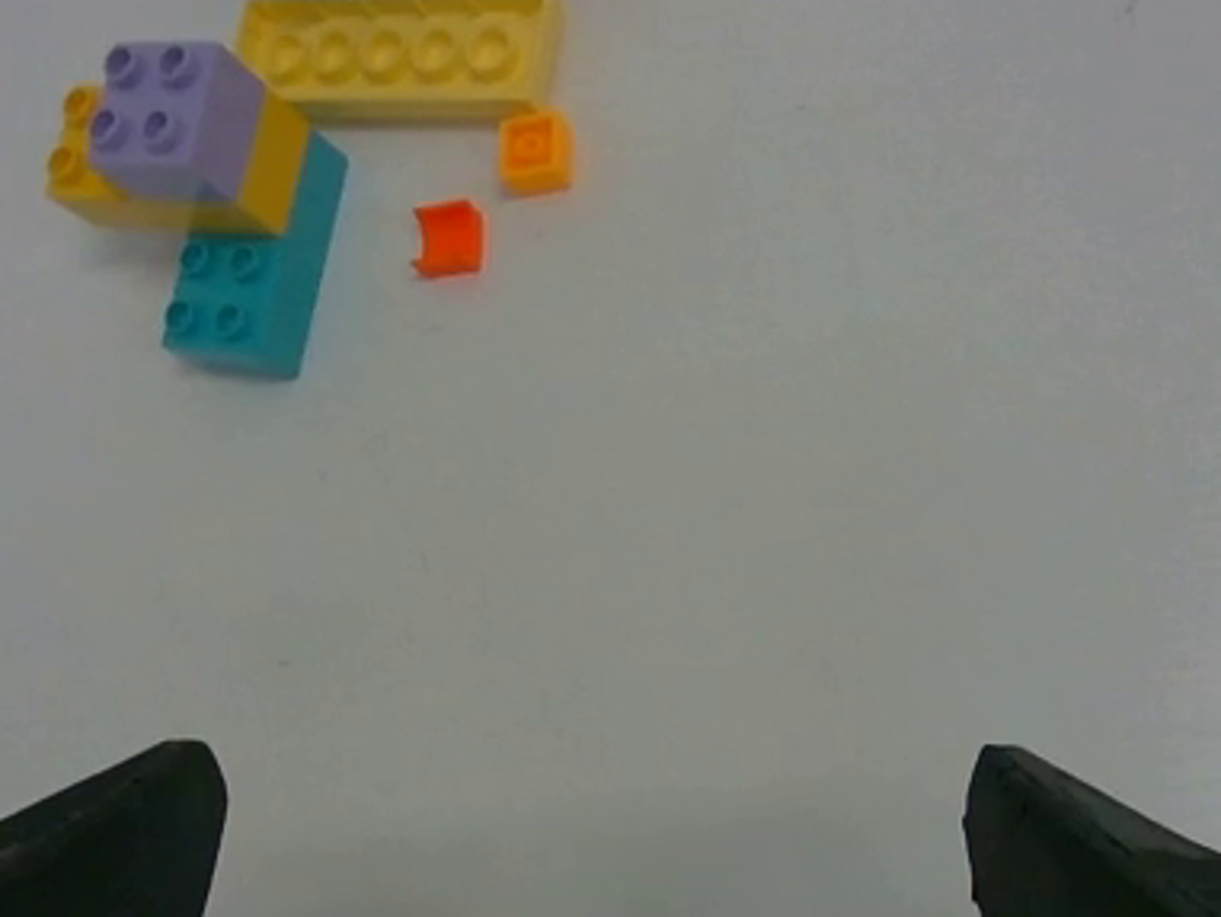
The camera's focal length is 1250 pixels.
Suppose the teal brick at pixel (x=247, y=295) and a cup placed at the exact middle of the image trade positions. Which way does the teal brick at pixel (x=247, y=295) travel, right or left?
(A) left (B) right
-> B
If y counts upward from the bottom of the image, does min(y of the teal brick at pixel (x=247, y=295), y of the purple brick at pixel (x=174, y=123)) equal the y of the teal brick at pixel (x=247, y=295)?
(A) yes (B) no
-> A
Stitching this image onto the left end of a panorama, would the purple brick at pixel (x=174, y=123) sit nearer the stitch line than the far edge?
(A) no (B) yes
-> A
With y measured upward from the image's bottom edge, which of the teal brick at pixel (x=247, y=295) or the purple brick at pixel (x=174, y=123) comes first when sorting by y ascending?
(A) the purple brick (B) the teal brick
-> B
